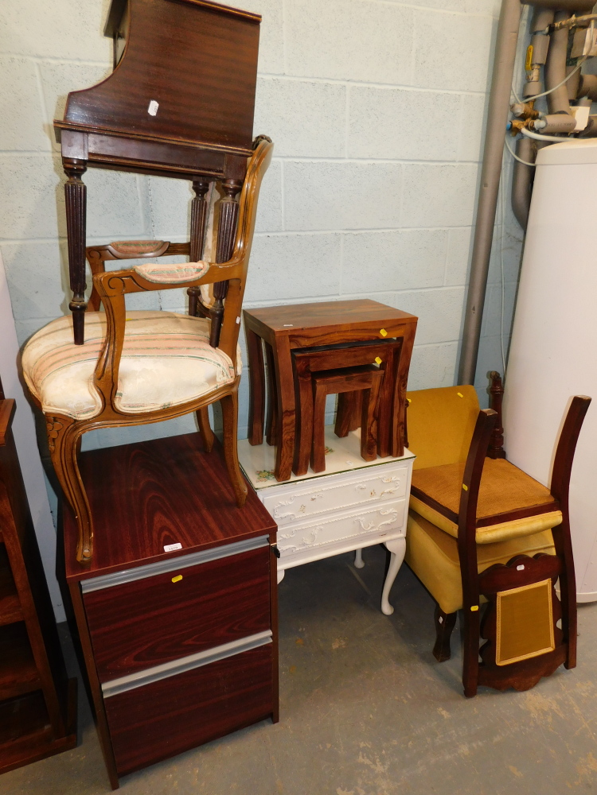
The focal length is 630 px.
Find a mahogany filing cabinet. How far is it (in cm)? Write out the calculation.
Pixel: (173, 601)
Edges: (165, 439), (180, 751)
Size in pixels = √((180 - 165)² + (751 - 439)²) = 312 px
Actual size ≈ 77.7 cm
Distance = focal length × actual size / size in pixels = 630 × 77.7 / 312 = 156.9 cm
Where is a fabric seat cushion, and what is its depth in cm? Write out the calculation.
Pixel: (143, 363)
Edges: (24, 370), (239, 357)
Size in pixels = √((239 - 24)² + (370 - 357)²) = 215 px
Actual size ≈ 49.1 cm
Distance = focal length × actual size / size in pixels = 630 × 49.1 / 215 = 143.9 cm
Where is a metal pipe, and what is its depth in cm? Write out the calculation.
Pixel: (557, 67)
Edges: (556, 112), (559, 11)
Size in pixels = √((559 - 556)² + (112 - 11)²) = 101 px
Actual size ≈ 33.2 cm
Distance = focal length × actual size / size in pixels = 630 × 33.2 / 101 = 207.1 cm
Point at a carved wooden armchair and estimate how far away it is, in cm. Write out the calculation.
Pixel: (143, 358)
Edges: (57, 475), (271, 141)
Size in pixels = √((271 - 57)² + (475 - 141)²) = 397 px
Actual size ≈ 89.4 cm
Distance = focal length × actual size / size in pixels = 630 × 89.4 / 397 = 141.9 cm
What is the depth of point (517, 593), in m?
1.837
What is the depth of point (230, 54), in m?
1.367
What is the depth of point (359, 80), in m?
1.929
